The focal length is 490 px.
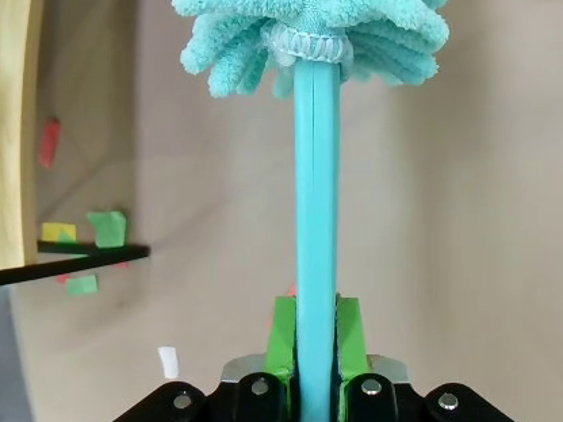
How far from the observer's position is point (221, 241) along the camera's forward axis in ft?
1.449

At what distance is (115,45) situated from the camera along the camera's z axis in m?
0.477

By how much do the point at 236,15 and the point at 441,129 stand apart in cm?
30.6

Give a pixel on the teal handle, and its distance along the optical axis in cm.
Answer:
(317, 263), 11.5 cm

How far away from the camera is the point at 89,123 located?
1.606ft

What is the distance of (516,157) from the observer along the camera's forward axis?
35.7cm

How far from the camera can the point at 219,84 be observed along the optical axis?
0.117 metres

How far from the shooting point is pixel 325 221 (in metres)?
0.113

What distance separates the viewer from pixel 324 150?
0.356 ft

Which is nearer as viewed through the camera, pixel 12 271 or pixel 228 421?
pixel 228 421

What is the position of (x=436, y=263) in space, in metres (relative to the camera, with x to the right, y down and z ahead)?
(0.125, 0.043, 0.381)

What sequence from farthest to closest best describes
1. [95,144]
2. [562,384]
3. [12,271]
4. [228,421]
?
[95,144] > [562,384] > [12,271] > [228,421]

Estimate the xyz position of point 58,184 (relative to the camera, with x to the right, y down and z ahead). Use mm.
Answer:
(-248, -27, 507)

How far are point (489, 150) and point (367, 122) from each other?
103 mm

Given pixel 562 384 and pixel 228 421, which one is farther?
pixel 562 384

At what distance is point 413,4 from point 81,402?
55.8 cm

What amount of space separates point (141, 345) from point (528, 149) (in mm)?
406

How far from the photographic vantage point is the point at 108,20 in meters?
0.479
